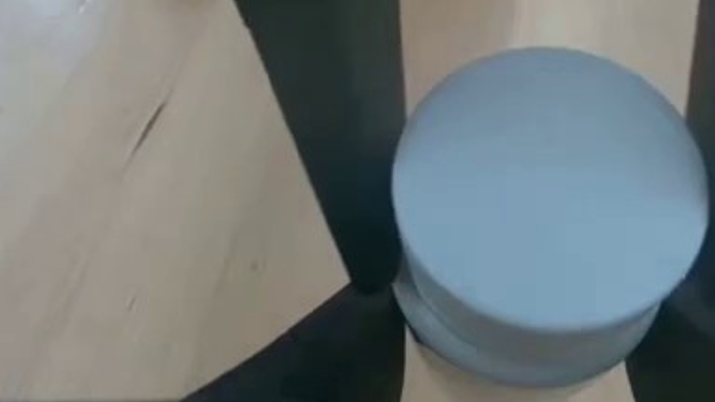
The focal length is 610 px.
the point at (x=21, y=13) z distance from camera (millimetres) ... 308
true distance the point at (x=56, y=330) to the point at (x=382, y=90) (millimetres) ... 196
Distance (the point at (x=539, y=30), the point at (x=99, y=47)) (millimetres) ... 202
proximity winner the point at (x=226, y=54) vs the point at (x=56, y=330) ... point at (x=56, y=330)
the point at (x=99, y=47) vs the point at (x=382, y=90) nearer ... point at (x=382, y=90)
